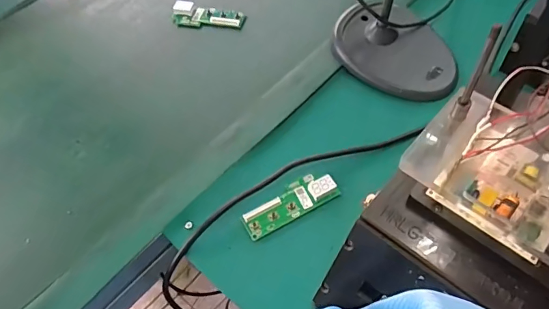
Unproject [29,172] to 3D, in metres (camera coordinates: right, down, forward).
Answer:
(-0.265, 0.020, 0.482)

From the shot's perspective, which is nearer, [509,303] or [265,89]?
[509,303]

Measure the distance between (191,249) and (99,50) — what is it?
1.067 ft

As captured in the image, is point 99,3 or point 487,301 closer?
point 487,301

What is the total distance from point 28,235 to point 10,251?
21 mm

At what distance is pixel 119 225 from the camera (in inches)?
17.11

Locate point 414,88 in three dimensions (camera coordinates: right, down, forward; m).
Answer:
(0.176, -0.082, 0.528)

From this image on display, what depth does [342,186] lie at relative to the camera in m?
0.437

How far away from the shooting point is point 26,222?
45.4cm

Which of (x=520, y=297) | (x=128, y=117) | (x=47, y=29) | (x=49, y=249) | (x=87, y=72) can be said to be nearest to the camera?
(x=520, y=297)

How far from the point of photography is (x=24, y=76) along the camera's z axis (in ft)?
1.811

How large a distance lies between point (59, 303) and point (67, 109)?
23.5 centimetres

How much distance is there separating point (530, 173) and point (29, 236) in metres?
0.464

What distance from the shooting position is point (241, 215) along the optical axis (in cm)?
42.5

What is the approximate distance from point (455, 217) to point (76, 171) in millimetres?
390

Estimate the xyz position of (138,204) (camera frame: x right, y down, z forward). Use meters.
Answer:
(-0.139, 0.052, 0.448)

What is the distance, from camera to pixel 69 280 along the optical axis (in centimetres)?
40.8

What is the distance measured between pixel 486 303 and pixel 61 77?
53.2 centimetres

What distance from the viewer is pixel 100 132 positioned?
0.501 metres

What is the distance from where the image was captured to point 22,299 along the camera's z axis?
0.406 metres

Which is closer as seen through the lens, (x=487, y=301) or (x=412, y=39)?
(x=487, y=301)

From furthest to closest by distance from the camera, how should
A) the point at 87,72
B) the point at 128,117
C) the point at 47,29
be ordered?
the point at 47,29
the point at 87,72
the point at 128,117

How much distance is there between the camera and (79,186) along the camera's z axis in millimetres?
472
